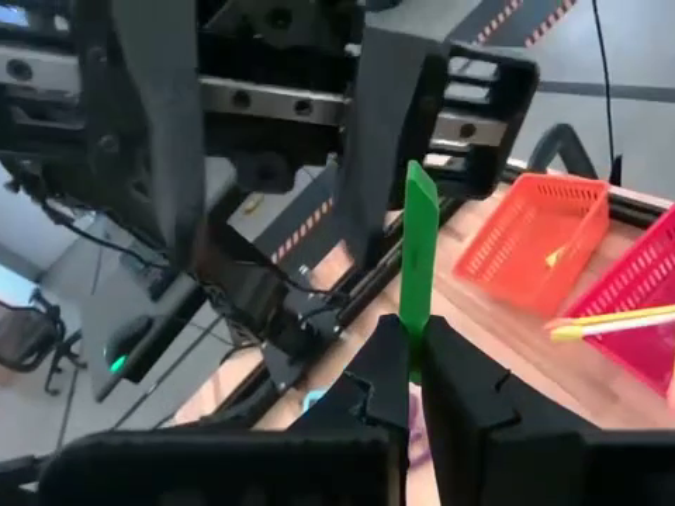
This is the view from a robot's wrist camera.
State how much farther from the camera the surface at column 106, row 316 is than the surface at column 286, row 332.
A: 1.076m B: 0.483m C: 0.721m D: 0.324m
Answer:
B: 0.483m
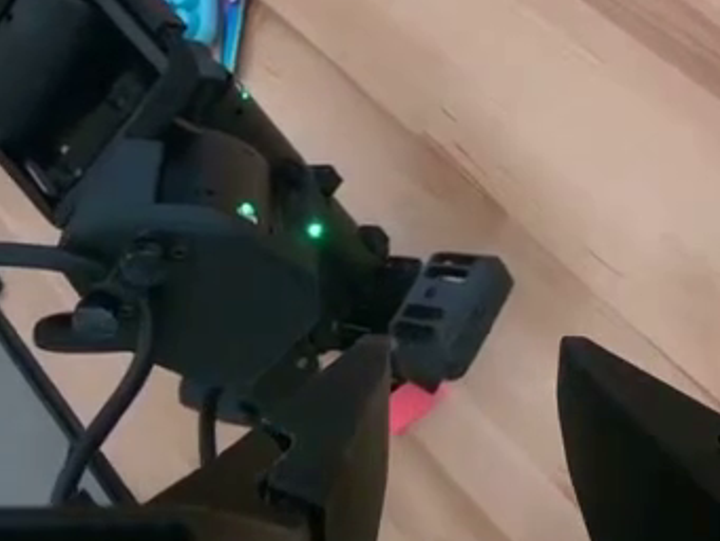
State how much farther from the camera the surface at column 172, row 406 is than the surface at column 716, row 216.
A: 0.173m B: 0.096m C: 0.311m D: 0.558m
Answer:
A: 0.173m
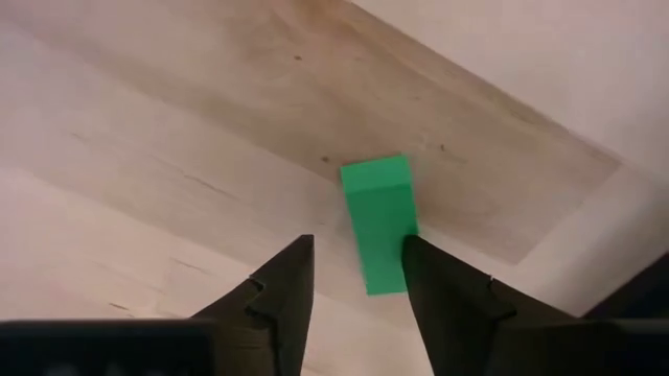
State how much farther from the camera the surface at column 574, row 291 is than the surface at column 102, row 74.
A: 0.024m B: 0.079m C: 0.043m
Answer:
A: 0.024m
